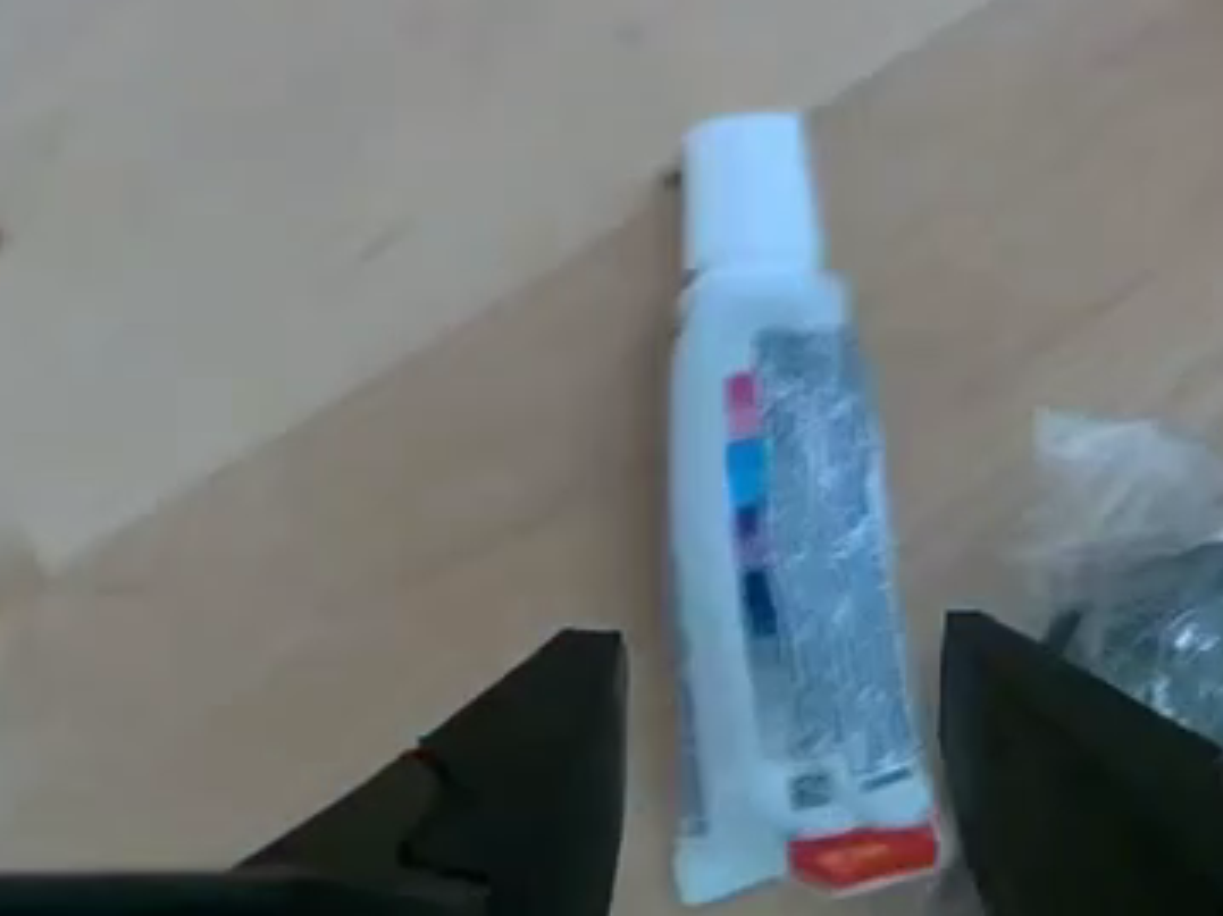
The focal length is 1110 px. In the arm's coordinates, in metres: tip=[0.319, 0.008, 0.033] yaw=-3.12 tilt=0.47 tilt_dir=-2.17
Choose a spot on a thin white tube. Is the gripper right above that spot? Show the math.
Thin white tube: pixel (768, 481)
Spot straight below the gripper: (694, 617)
Gap right in the picture ≈ 0.009 m
Gap up in the picture ≈ 0.017 m
Picture right, in the arm's axes = (cos(yaw), sin(yaw)) = (cos(-3.12), sin(-3.12)) = (-1.000, -0.022)
Picture up, in the arm's axes = (-sin(yaw), cos(yaw)) = (0.022, -1.000)
Move = gap right × picture right + gap up × picture up = 0.009 × (-1.000, -0.022) + 0.017 × (0.022, -1.000) = (-0.009, -0.017) m
Goal = tip + move = (0.319, 0.008) + (-0.009, -0.017) = (0.310, -0.009) m
Length of the move = √((-0.009)² + (-0.017)²) = 0.019 m
Lined up (within 0.02 m)? 0.019 < 0.02, so yes
